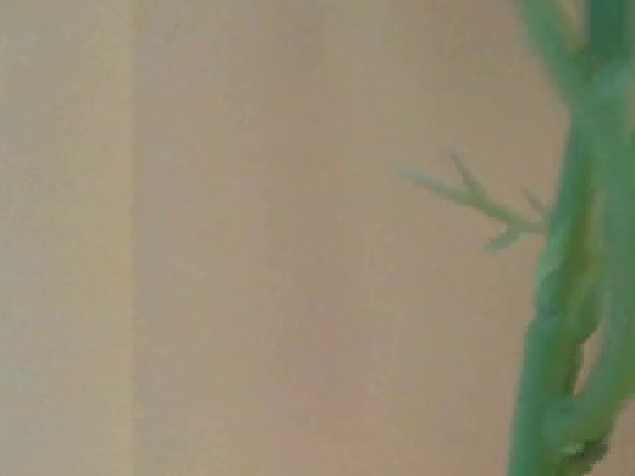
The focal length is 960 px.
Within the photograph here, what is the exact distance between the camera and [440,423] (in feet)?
0.39

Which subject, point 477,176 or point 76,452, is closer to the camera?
point 477,176

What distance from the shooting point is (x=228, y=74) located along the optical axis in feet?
0.50

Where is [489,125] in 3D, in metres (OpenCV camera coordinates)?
(0.021, -0.013, 0.116)

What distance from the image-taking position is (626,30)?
9.8cm

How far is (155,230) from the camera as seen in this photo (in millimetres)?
165

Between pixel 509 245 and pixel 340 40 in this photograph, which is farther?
pixel 340 40

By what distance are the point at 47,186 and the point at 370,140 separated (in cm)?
8.1

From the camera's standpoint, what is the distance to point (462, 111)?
120 millimetres

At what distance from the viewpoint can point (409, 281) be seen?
125 mm

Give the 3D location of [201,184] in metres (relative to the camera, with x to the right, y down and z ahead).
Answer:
(-0.018, -0.008, 0.156)

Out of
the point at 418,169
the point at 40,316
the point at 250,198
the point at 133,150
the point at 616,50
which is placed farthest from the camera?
the point at 40,316

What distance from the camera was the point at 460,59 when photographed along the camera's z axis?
0.395 ft

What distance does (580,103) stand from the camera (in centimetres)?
10.3

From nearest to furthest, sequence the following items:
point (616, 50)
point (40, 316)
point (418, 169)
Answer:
point (616, 50)
point (418, 169)
point (40, 316)

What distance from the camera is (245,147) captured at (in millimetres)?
149

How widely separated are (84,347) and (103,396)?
0.01 m

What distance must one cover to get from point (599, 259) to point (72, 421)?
0.12m

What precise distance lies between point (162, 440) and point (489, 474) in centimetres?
6.7

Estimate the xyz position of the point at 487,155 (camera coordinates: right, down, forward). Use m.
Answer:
(0.021, -0.010, 0.116)

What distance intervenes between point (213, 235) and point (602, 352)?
0.236 ft

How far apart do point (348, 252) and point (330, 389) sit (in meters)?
0.02
